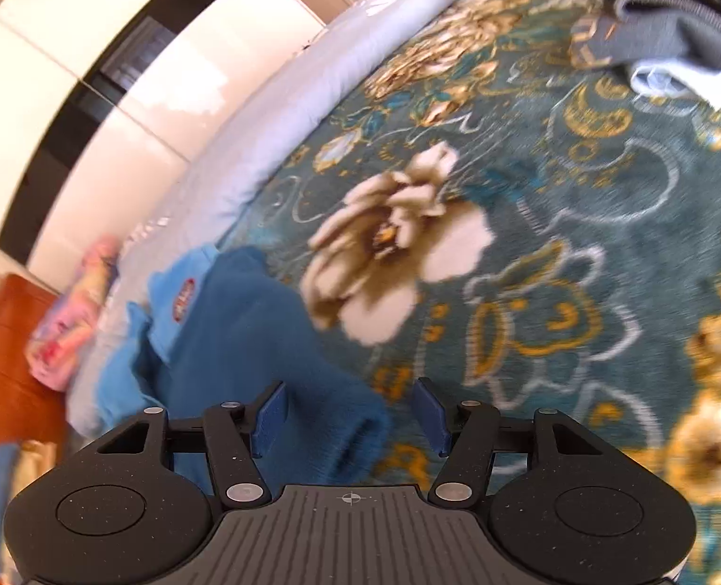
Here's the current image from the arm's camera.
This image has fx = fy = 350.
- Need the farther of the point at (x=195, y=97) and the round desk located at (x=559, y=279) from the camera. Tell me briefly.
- I don't see a round desk.
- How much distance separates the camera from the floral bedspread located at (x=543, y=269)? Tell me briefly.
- Estimated at 5.7 inches.
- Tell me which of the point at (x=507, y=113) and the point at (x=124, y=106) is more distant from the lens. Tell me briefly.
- The point at (x=124, y=106), I'd say.
